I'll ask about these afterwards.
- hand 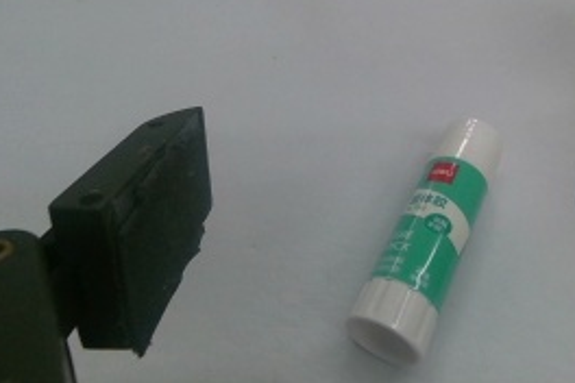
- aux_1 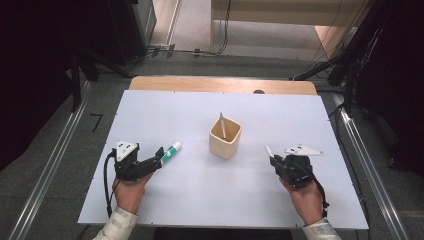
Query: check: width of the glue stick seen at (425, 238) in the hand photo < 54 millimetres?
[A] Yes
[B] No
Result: A
